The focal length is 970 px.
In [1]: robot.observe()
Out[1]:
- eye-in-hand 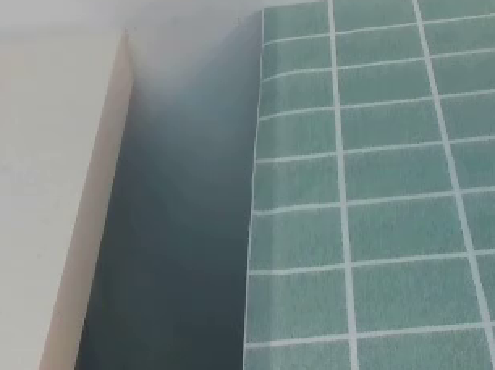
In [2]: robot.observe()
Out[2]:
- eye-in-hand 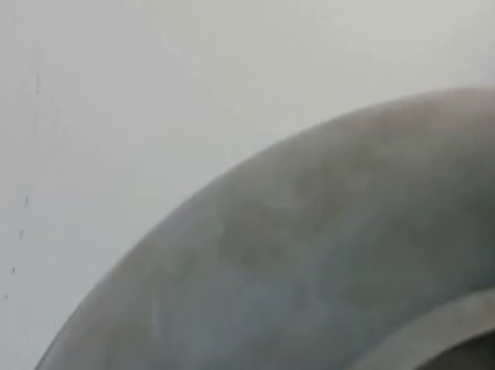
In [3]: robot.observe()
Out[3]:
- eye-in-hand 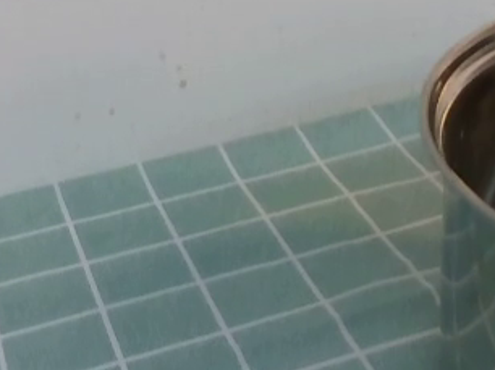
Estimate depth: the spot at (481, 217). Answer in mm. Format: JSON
{"value_mm": 311}
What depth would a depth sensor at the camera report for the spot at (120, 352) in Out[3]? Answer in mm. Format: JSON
{"value_mm": 462}
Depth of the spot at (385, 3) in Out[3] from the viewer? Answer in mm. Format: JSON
{"value_mm": 619}
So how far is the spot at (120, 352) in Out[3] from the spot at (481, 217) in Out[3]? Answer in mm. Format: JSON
{"value_mm": 215}
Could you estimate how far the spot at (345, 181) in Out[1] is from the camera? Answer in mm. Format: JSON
{"value_mm": 453}
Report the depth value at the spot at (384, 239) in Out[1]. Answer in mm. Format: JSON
{"value_mm": 413}
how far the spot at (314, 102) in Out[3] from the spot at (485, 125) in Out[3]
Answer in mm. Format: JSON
{"value_mm": 245}
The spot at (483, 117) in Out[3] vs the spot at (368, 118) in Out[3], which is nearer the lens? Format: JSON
{"value": "spot at (483, 117) in Out[3]"}
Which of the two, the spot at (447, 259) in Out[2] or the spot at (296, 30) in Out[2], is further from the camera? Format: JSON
{"value": "spot at (296, 30) in Out[2]"}
